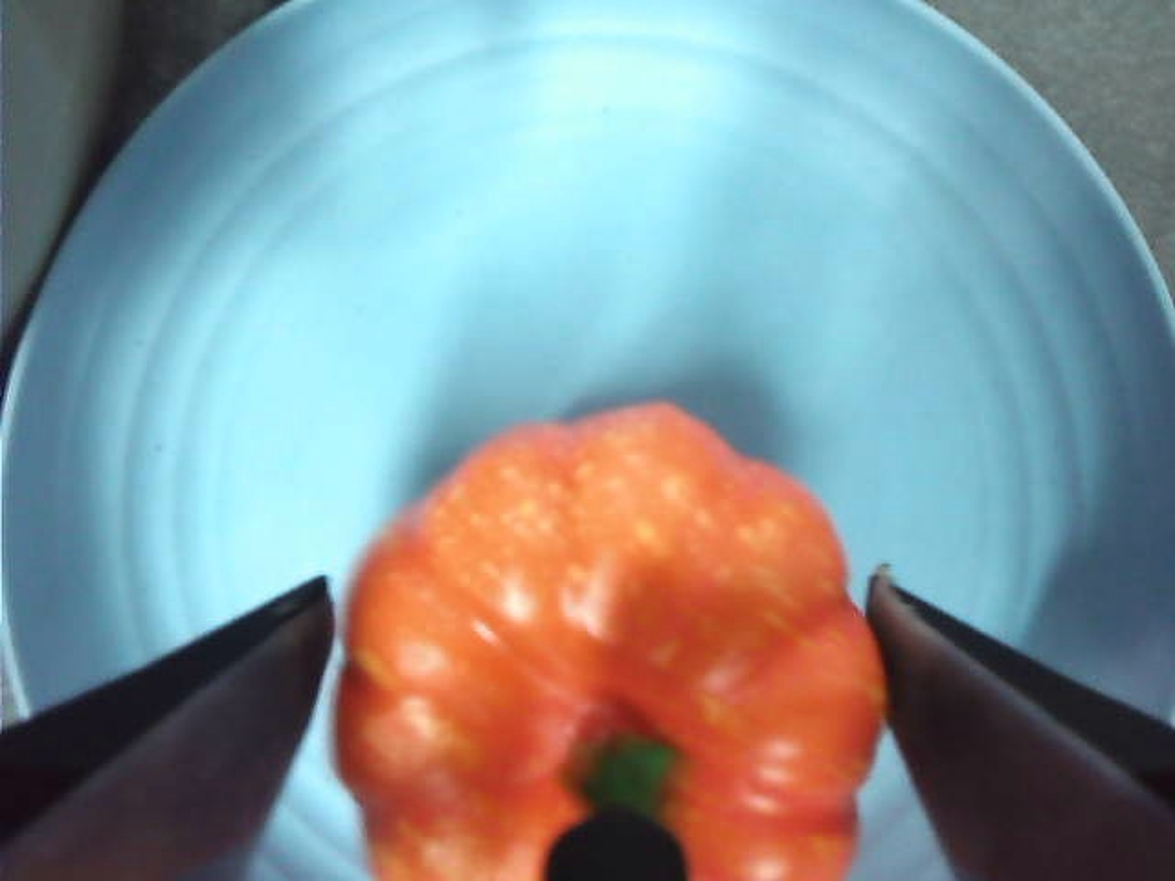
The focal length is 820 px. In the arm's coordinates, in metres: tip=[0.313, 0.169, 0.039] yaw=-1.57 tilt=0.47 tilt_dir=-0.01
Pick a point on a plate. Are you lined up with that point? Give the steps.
Plate: pixel (549, 223)
Spot straight below the gripper: (601, 597)
Offset right in the image ≈ -0.011 m
Offset up in the image ≈ 0.071 m
Image right, in the arm's axes = (cos(yaw), sin(yaw)) = (cos(-1.57), sin(-1.57)) = (0.001, -1.000)
Image up, in the arm's axes = (-sin(yaw), cos(yaw)) = (1.000, 0.001)
Move = offset right × image right + offset up × image up = -0.011 × (0.001, -1.000) + 0.071 × (1.000, 0.001) = (0.071, 0.011) m
New position = tip + move = (0.313, 0.169) + (0.071, 0.011) = (0.384, 0.180) m
Distance to move = √(0.071² + 0.011²) = 0.072 m
Lined up (within 0.02 m)? 0.072 ≥ 0.02, so no
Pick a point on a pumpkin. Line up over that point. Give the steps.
Pumpkin: pixel (617, 551)
Spot straight below the gripper: (601, 597)
Offset right in the image ≈ 0.001 m
Offset up in the image ≈ 0.009 m
Image right, in the arm's axes = (cos(yaw), sin(yaw)) = (cos(-1.57), sin(-1.57)) = (0.001, -1.000)
Image up, in the arm's axes = (-sin(yaw), cos(yaw)) = (1.000, 0.001)
Move = offset right × image right + offset up × image up = 0.001 × (0.001, -1.000) + 0.009 × (1.000, 0.001) = (0.009, -0.001) m
New position = tip + move = (0.313, 0.169) + (0.009, -0.001) = (0.322, 0.168) m
Distance to move = √(0.009² + (-0.001)²) = 0.009 m
Lined up before moving (within 0.02 m)? 0.009 < 0.02, so yes
